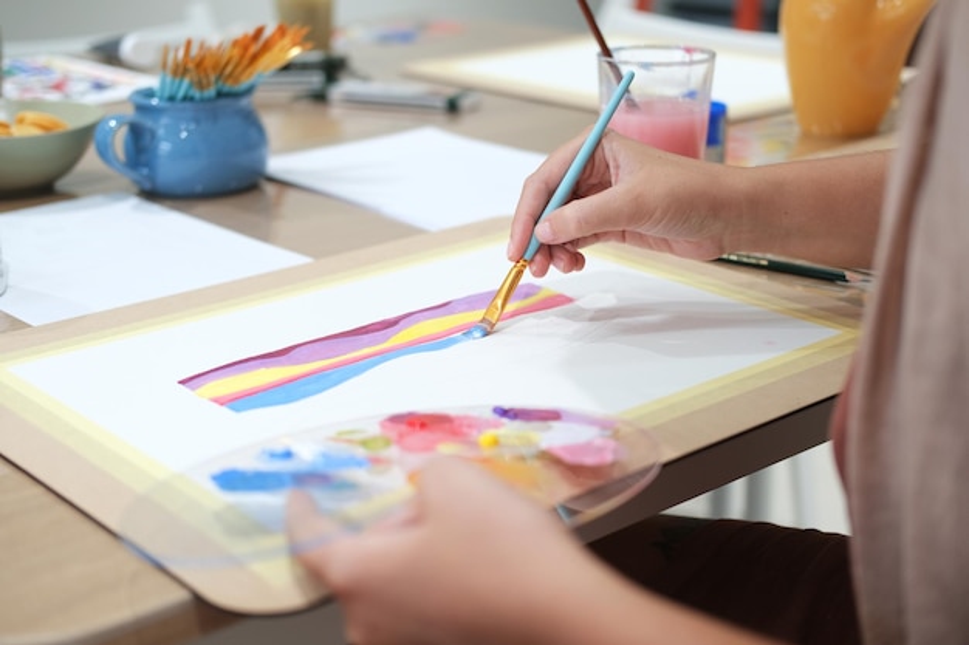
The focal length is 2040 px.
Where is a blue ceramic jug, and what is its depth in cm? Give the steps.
Pixel: (186, 144)
Opposite edges: (95, 139), (267, 149)
Apparent size = √((267 - 95)² + (149 - 139)²) = 172 px
Actual size ≈ 12.3 cm
Depth = focal length × actual size / apparent size = 2040 × 12.3 / 172 = 145.9 cm
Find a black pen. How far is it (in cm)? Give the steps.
Pixel: (793, 268)
Opposite edges: (719, 257), (866, 280)
Apparent size = √((866 - 719)² + (280 - 257)²) = 149 px
Actual size ≈ 9.2 cm
Depth = focal length × actual size / apparent size = 2040 × 9.2 / 149 = 126.0 cm
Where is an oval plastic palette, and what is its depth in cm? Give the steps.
Pixel: (381, 480)
Opposite edges: (121, 526), (650, 438)
Apparent size = √((650 - 121)² + (526 - 438)²) = 536 px
Actual size ≈ 26.4 cm
Depth = focal length × actual size / apparent size = 2040 × 26.4 / 536 = 100.5 cm
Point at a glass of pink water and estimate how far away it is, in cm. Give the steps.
Pixel: (661, 95)
Opposite edges: (616, 48), (705, 147)
Apparent size = √((705 - 616)² + (147 - 48)²) = 133 px
Actual size ≈ 9.2 cm
Depth = focal length × actual size / apparent size = 2040 × 9.2 / 133 = 141.1 cm
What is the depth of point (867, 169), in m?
1.233
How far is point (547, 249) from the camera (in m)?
1.236
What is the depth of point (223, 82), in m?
1.467
